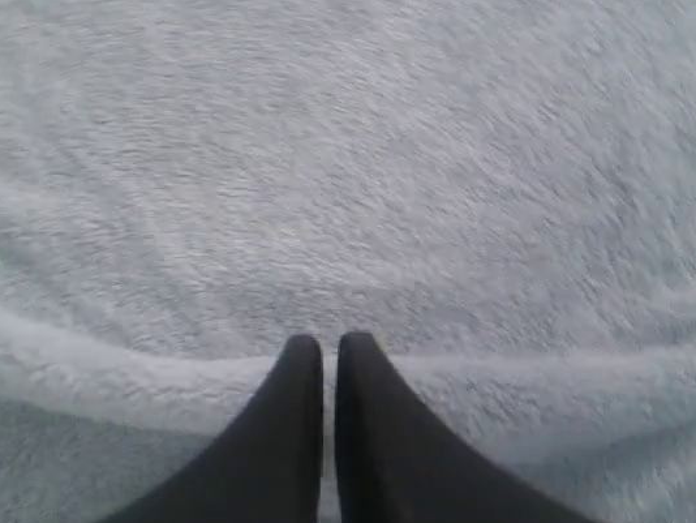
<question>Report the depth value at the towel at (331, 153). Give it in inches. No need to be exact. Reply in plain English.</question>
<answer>Seen from the camera, the towel at (331, 153) lies at a depth of 10 inches.</answer>
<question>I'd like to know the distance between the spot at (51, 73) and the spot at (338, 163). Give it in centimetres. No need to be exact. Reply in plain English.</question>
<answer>The 3D distance between the spot at (51, 73) and the spot at (338, 163) comes to 12 centimetres.</answer>
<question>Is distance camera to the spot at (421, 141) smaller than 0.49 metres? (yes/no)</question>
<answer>Yes.</answer>
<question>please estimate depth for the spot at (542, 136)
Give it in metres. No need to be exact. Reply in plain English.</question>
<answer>Looking through the camera, the spot at (542, 136) is about 0.26 metres away.</answer>
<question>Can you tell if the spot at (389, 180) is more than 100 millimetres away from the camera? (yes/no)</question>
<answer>Yes.</answer>
